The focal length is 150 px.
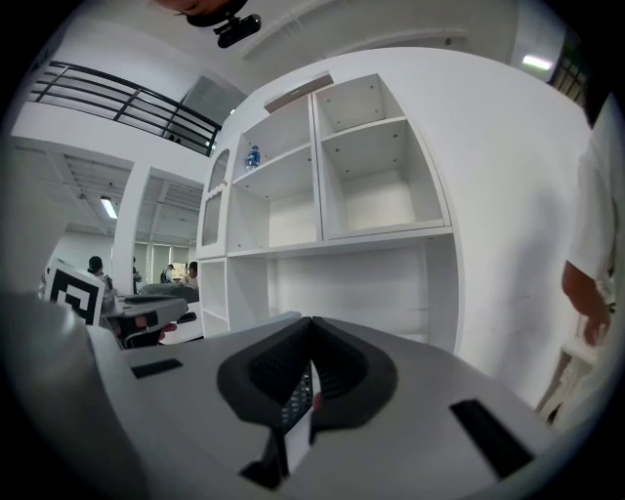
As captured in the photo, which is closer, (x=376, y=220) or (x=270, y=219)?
(x=376, y=220)

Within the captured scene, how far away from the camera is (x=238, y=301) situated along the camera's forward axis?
0.536 metres

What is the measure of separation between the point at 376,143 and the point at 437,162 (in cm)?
20.5

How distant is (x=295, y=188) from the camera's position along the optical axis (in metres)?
0.649

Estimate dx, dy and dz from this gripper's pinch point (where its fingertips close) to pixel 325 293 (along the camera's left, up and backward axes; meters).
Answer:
(-0.057, -0.134, -0.485)

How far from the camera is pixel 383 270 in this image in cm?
49.9

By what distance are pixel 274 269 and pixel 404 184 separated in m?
0.684

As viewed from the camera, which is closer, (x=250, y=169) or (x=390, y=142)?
(x=390, y=142)

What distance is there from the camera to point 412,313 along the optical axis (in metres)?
0.436

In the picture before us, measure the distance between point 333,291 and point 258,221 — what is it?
0.478 metres

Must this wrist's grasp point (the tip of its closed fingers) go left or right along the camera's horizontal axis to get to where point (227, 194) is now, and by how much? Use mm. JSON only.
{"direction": "left", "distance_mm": 356}

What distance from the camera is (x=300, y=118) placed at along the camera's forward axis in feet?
1.799

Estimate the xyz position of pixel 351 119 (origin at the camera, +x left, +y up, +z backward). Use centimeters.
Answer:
(-17.3, 59.3, -54.0)

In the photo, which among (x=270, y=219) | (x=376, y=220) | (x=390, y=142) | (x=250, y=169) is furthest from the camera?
(x=270, y=219)

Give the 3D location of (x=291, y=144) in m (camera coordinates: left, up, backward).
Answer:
(0.120, 0.571, -0.704)

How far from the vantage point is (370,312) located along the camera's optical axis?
0.504 meters

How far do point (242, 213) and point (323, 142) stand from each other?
1.438ft

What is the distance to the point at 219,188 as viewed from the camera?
590 millimetres

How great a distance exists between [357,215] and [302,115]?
524 mm

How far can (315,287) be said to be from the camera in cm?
61.4

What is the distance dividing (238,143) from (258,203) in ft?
1.060

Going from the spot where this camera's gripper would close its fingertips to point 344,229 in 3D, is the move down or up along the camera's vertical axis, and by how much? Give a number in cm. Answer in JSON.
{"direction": "up", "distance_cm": 11.8}

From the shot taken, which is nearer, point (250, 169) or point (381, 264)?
point (381, 264)

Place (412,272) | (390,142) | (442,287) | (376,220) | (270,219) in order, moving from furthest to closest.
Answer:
(270,219) → (376,220) → (412,272) → (390,142) → (442,287)

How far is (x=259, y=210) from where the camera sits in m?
0.698

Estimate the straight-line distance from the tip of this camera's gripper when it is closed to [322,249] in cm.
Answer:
29.7

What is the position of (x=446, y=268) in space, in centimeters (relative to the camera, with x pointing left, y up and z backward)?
(-30.8, -4.6, -27.0)
